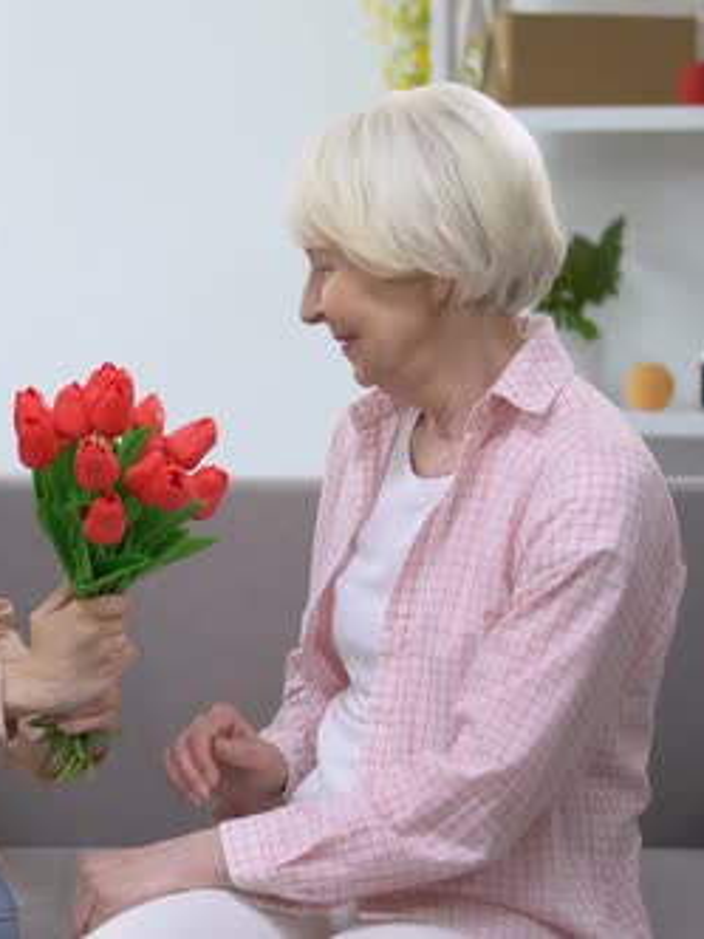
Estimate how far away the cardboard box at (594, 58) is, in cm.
419.9
